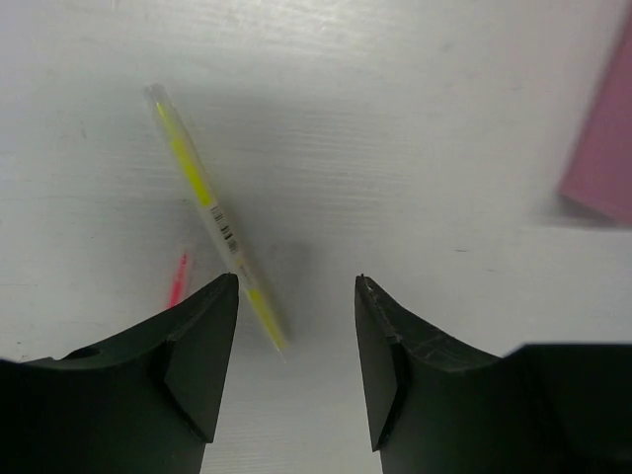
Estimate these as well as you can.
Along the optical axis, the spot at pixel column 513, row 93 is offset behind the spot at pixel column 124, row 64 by 2.7 centimetres.
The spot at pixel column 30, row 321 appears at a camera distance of 19.7 centimetres.
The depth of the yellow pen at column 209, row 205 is 18.4 centimetres.
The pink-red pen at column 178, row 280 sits 19.9 centimetres from the camera.
